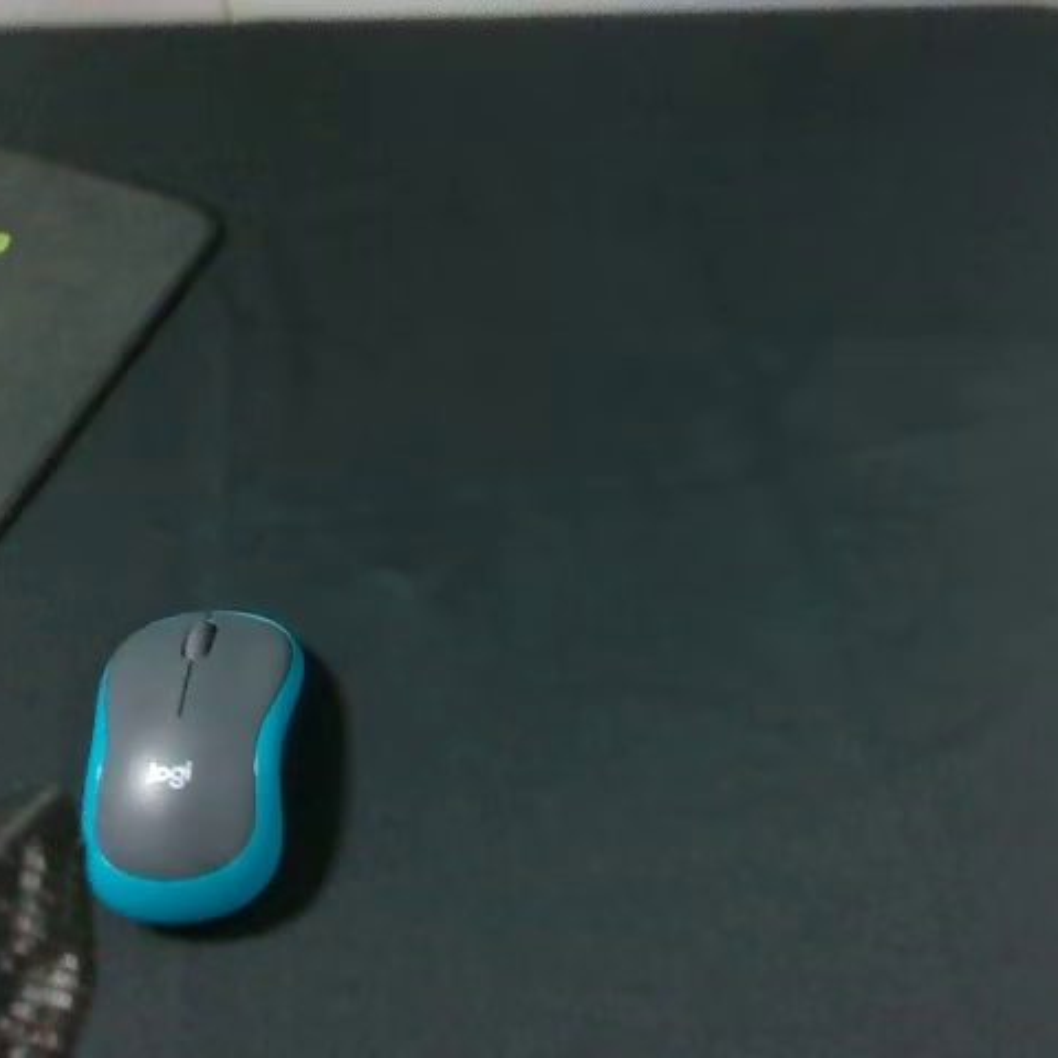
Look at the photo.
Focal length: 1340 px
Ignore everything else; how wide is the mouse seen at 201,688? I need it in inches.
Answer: 2.1 inches
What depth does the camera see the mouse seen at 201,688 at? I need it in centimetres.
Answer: 38.4 centimetres
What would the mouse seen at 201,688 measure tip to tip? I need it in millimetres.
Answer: 93 millimetres
